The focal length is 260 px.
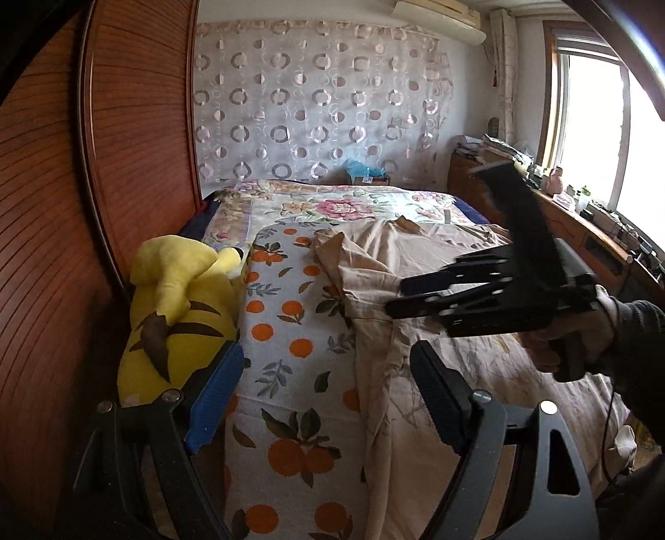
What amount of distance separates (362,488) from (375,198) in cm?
131.9

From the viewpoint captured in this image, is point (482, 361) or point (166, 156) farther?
point (166, 156)

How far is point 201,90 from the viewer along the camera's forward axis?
1.380m

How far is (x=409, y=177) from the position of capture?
206.7 cm

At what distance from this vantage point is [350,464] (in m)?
0.137

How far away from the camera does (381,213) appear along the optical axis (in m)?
1.148

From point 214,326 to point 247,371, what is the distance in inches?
7.45

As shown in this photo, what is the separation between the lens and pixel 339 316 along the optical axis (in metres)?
0.246

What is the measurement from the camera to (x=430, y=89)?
1583 millimetres

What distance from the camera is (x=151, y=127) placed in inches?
22.67

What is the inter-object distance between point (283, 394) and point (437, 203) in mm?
1430

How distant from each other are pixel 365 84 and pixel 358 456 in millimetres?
2186

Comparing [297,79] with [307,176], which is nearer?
[297,79]

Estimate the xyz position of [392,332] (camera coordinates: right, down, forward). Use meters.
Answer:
(0.061, 0.048, 0.227)

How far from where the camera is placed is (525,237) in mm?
135

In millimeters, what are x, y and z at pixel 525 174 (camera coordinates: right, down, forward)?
(1515, -799, 1383)

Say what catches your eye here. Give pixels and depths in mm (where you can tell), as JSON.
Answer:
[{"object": "cluttered wooden sideboard", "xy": [582, 232]}, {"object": "orange-print sheet", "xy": [287, 332], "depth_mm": 227}, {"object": "yellow plush toy", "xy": [179, 299], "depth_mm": 337}, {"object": "wooden wardrobe", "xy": [124, 165], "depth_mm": 483}, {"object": "beige T-shirt", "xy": [418, 251], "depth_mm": 353}, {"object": "floral quilt", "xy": [344, 207], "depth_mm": 1166}]

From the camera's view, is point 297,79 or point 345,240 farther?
point 297,79
